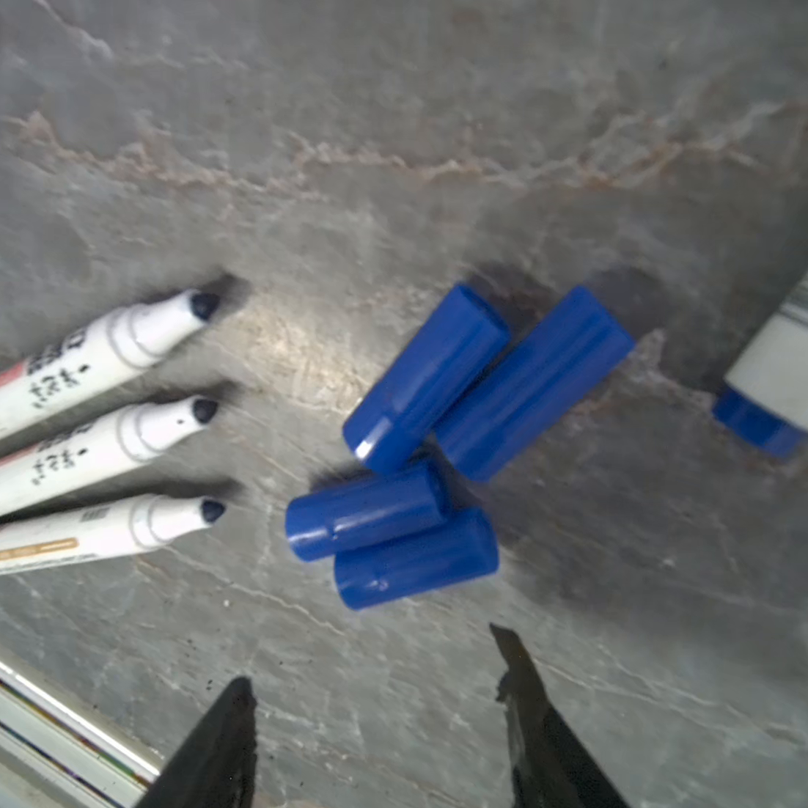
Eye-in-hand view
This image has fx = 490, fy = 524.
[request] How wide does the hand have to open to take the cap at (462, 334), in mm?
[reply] 12
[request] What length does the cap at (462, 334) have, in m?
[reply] 0.035
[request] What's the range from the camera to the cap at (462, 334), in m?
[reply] 0.082
